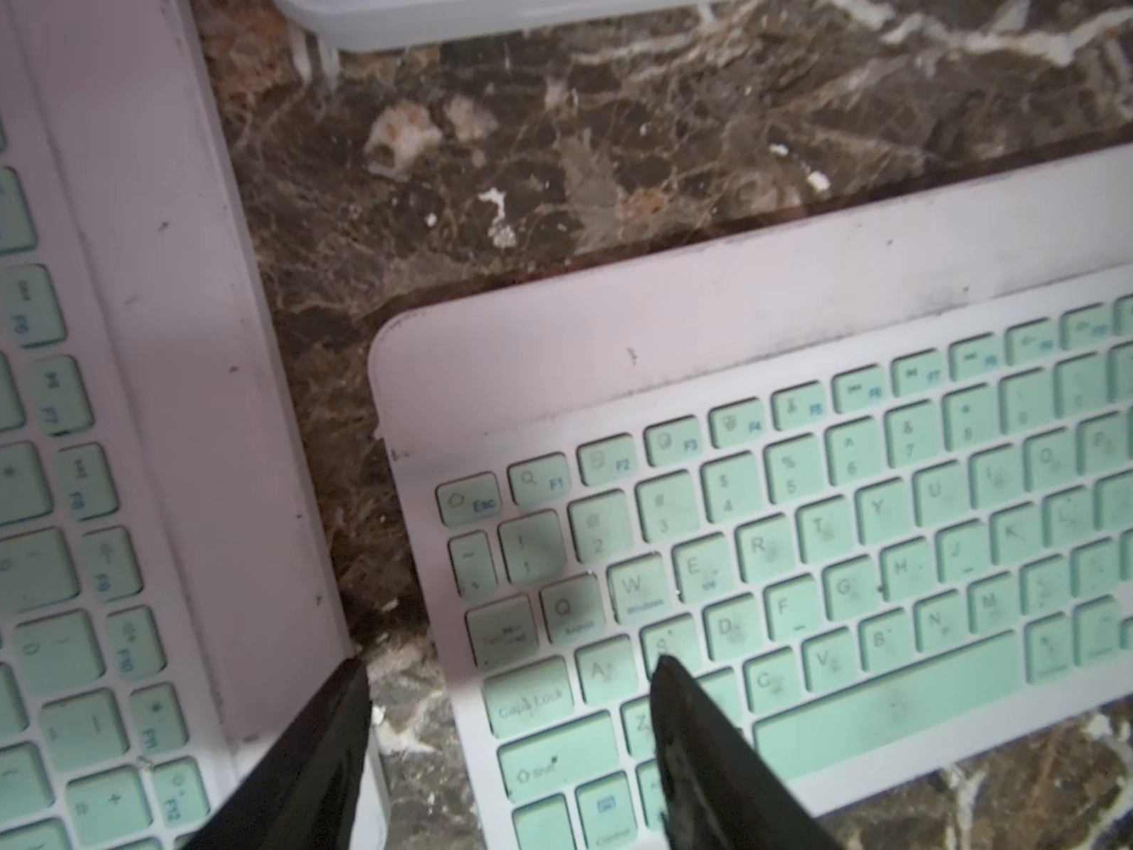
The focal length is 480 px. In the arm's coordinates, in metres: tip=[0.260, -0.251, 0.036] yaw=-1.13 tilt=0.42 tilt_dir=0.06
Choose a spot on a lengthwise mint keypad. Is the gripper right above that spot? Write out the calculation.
Lengthwise mint keypad: at (887, 526)
Going straight down, the gripper lands at: (491, 624)
Gap right in the picture ~ 0.106 m
Gap up in the picture ~ 0.019 m
Picture right, in the arm's axes = (cos(yaw), sin(yaw)) = (cos(-1.13), sin(-1.13)) = (0.427, -0.904)
Picture up, in the arm's axes = (-sin(yaw), cos(yaw)) = (0.904, 0.427)
Move = gap right * picture right + gap up * picture up = 0.106 * (0.427, -0.904) + 0.019 * (0.904, 0.427) = (0.062, -0.088) m
Target = tip + move = (0.260, -0.251) + (0.062, -0.088) = (0.322, -0.339) m
Length of the move = sqrt(0.062**2 + (-0.088)**2) = 0.108 m
Lined up (within 0.02 m)? 0.108 >= 0.02, so no
